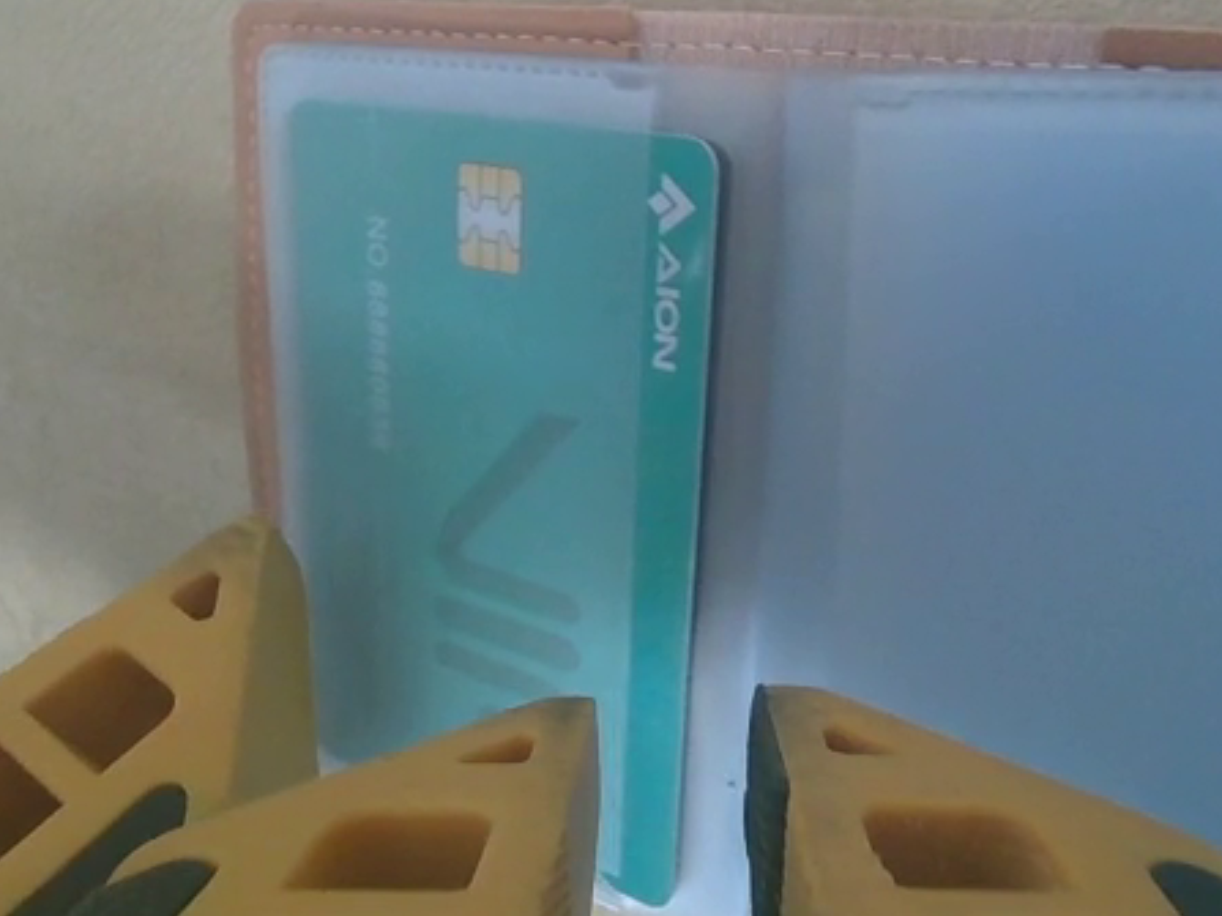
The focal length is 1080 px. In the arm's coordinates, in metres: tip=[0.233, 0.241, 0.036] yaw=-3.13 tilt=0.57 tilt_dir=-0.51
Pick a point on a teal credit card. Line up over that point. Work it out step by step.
Teal credit card: pixel (523, 496)
Spot straight below the gripper: (766, 658)
Error right in the image ≈ -0.028 m
Error up in the image ≈ 0.012 m
Image right, in the arm's axes = (cos(yaw), sin(yaw)) = (cos(-3.13), sin(-3.13)) = (-1.000, -0.012)
Image up, in the arm's axes = (-sin(yaw), cos(yaw)) = (0.012, -1.000)
Move = error right * image right + error up * image up = -0.028 * (-1.000, -0.012) + 0.012 * (0.012, -1.000) = (0.028, -0.012) m
Target = tip + move = (0.233, 0.241) + (0.028, -0.012) = (0.261, 0.229) m
Distance to move = sqrt(0.028^2 + (-0.012)^2) = 0.030 m
Lined up before moving (within 0.02 m)? 0.030 >= 0.02, so no
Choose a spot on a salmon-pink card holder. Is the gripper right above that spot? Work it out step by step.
Salmon-pink card holder: pixel (436, 25)
Spot straight below the gripper: (766, 658)
Error right in the image ≈ -0.044 m
Error up in the image ≈ 0.064 m
Image right, in the arm's axes = (cos(yaw), sin(yaw)) = (cos(-3.13), sin(-3.13)) = (-1.000, -0.012)
Image up, in the arm's axes = (-sin(yaw), cos(yaw)) = (0.012, -1.000)
Move = error right * image right + error up * image up = -0.044 * (-1.000, -0.012) + 0.064 * (0.012, -1.000) = (0.045, -0.063) m
Target = tip + move = (0.233, 0.241) + (0.045, -0.063) = (0.278, 0.178) m
Distance to move = sqrt(0.045^2 + (-0.063)^2) = 0.077 m
Lined up (within 0.02 m)? 0.077 >= 0.02, so no
